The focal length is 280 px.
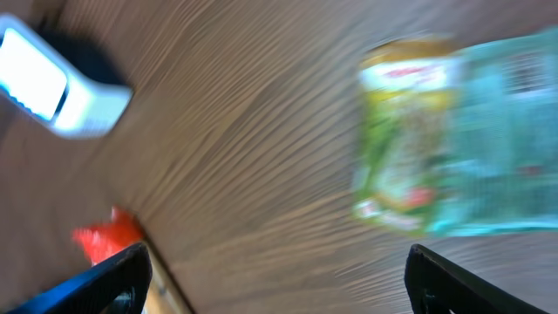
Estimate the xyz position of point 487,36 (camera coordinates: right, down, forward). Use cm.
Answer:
(14.1, -8.0, 18.7)

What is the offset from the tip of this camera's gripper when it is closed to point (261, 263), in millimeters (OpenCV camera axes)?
(-18, 93, 240)

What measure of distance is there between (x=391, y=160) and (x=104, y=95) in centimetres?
32.3

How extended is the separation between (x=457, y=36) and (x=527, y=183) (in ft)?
0.370

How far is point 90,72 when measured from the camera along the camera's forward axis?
32.2 centimetres

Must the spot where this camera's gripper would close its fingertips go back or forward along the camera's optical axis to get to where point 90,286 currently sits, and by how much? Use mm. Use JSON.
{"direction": "back", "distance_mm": 28}

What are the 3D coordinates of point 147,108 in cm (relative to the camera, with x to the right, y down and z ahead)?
(-16.1, -5.9, 35.2)

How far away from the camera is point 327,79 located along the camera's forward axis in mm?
242

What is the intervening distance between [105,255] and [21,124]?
1.067 ft

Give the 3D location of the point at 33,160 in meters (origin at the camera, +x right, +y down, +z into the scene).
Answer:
(-0.459, 0.010, 0.529)

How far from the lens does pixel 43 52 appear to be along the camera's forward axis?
11.63 inches

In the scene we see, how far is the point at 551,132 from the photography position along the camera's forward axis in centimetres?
18.3

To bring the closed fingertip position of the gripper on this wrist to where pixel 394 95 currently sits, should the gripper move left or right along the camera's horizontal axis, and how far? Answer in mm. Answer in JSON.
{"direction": "right", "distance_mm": 92}

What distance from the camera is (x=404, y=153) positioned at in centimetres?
23.0

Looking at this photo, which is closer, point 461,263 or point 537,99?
point 537,99

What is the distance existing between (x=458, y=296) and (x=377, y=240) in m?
0.204

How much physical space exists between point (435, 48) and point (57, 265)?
78.2 centimetres

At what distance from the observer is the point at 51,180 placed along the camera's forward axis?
51.7cm

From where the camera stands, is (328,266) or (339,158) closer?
(339,158)

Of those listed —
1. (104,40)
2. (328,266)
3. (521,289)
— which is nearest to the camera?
(521,289)

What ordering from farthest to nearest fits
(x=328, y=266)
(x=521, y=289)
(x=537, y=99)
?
(x=328, y=266)
(x=521, y=289)
(x=537, y=99)

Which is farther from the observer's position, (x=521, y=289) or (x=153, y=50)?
(x=153, y=50)

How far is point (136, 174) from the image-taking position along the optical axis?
0.397 meters

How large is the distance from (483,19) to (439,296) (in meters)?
0.193

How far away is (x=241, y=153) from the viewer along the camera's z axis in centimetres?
30.5

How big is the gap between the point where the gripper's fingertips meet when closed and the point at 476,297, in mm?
55

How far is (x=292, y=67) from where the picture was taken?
0.254 meters
